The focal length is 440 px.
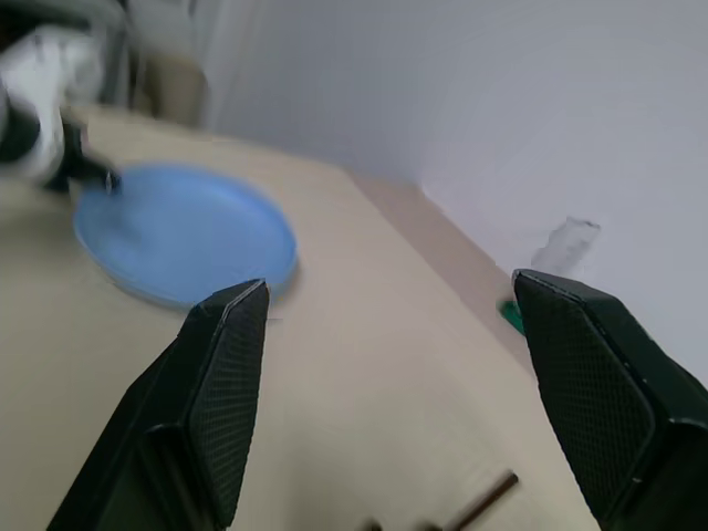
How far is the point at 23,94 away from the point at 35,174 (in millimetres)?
54

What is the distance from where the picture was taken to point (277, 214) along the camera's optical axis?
518mm

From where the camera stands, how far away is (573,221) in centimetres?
63.3

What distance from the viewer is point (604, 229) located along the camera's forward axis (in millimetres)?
621

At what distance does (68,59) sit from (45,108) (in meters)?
0.052

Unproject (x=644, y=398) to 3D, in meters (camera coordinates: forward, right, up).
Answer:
(0.059, 0.040, -0.018)

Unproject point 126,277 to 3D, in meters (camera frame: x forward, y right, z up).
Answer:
(0.339, -0.173, -0.009)

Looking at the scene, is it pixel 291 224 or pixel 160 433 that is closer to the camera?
pixel 160 433

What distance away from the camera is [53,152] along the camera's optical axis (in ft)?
1.011

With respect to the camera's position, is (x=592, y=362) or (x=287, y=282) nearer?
(x=592, y=362)

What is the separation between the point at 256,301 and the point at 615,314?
0.221 ft

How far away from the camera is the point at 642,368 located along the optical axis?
6.1 cm

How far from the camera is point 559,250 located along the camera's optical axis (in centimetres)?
64.5

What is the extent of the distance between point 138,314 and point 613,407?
33.4 centimetres

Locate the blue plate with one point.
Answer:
(183, 232)

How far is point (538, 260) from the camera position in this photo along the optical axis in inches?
25.49

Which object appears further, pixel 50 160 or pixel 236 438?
pixel 50 160

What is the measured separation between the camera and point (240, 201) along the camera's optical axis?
52.3 cm
